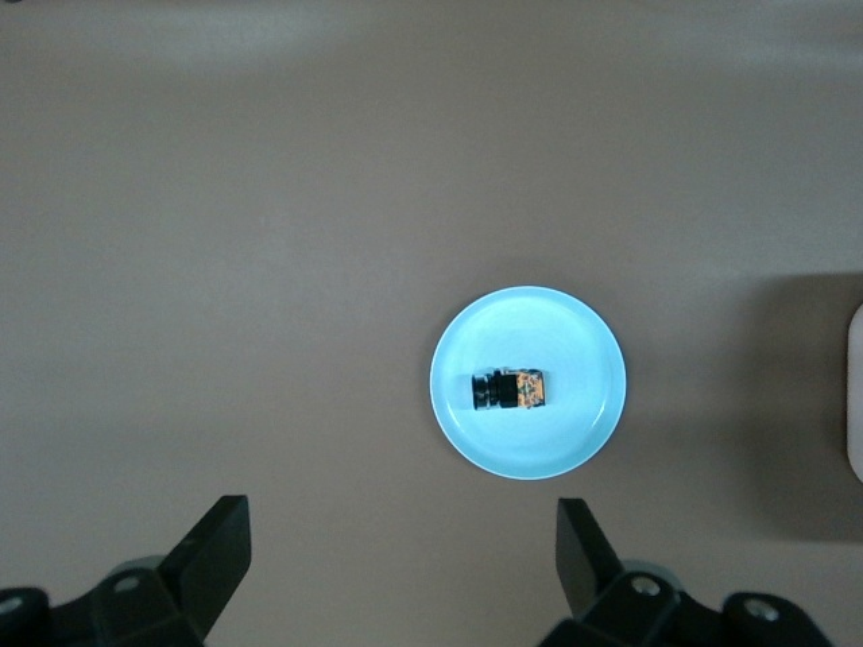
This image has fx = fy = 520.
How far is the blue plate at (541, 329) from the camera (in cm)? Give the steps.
Physical span ≈ 18.6 cm
Edge pixels: (430, 383), (625, 383)
Apparent span = 625 - 430 = 195 px
Distance from the camera = focal length × physical span / apparent span = 520 × 18.6 / 195 = 49.6 cm
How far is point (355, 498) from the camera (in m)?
0.536
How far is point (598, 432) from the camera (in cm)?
50.2
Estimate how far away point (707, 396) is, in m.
0.505
